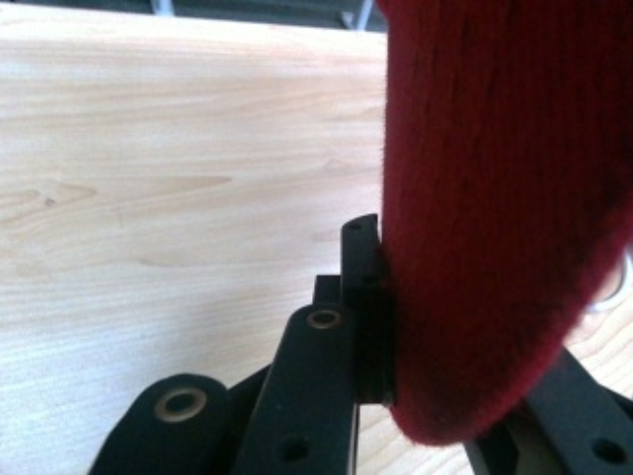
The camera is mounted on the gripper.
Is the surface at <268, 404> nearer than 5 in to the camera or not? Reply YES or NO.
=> YES
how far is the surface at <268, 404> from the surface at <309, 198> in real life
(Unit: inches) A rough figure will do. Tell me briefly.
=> About 9 in, straight-line.
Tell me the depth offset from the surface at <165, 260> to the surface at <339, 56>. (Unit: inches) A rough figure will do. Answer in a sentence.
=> The surface at <339, 56> is 7 in farther back.
